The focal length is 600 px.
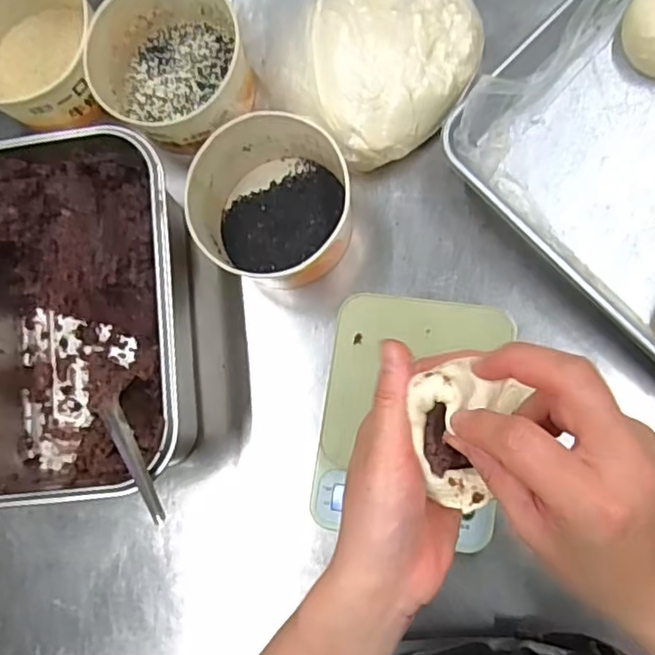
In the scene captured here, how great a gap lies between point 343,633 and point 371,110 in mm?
390

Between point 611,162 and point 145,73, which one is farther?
point 145,73

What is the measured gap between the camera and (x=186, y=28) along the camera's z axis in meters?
0.555

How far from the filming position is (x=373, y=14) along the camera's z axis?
0.493 m

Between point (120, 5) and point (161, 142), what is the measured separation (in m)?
0.107

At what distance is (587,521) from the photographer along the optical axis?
0.699ft

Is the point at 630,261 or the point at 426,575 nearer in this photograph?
the point at 426,575

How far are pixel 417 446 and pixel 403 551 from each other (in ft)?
0.163

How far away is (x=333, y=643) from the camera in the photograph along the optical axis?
0.897 ft

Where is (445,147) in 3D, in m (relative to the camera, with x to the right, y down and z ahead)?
(0.096, -0.143, 0.492)

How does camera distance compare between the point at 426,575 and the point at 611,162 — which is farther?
the point at 611,162

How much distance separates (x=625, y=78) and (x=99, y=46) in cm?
44.3

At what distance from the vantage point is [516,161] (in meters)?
0.504

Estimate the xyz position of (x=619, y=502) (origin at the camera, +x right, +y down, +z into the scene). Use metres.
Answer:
(0.108, 0.065, 0.209)

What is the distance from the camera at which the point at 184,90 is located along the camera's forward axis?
57.4 cm

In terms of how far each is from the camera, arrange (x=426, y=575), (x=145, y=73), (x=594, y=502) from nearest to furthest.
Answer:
(x=594, y=502) < (x=426, y=575) < (x=145, y=73)

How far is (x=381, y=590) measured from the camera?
272 mm

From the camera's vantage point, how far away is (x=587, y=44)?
52.0 cm

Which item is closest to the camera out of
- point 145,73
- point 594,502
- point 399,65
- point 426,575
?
point 594,502

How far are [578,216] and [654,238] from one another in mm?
66

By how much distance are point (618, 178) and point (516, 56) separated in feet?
0.427

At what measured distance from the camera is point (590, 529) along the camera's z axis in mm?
214

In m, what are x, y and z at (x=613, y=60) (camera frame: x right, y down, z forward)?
(0.245, -0.225, 0.519)
